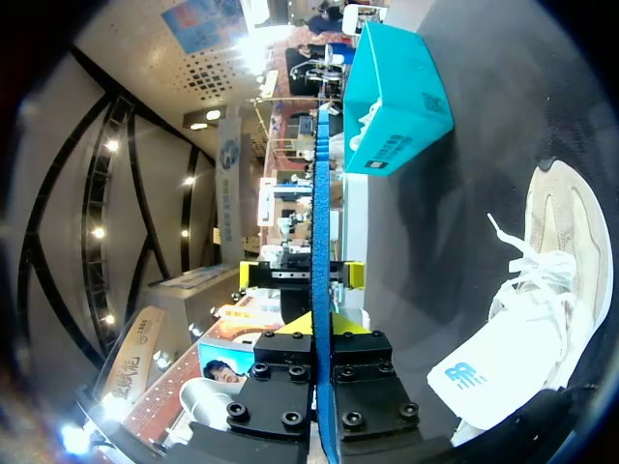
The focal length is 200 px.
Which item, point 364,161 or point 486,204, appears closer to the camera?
point 486,204

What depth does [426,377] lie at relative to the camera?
0.310m

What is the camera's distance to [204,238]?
23.208 feet

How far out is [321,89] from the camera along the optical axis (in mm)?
4901

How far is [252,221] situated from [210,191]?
245.3 centimetres

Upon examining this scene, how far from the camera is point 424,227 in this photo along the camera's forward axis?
0.398m

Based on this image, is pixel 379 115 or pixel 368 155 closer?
pixel 379 115

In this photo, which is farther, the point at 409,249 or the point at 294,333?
the point at 409,249

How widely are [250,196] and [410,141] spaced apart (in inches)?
268.72

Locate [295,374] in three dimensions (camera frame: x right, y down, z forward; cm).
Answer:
(-1.0, 4.9, 6.0)

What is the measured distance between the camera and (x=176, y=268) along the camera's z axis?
18.294 ft

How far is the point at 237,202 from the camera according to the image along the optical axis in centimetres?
642.6

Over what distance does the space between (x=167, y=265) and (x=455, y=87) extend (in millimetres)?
7259

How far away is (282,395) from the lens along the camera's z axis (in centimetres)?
5.1

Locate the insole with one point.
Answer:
[321,192]

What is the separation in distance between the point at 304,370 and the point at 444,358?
1.144ft

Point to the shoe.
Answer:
(537, 310)

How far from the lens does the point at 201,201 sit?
6656 mm

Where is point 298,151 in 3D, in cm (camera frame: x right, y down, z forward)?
(-78.0, -269.8, 591.6)
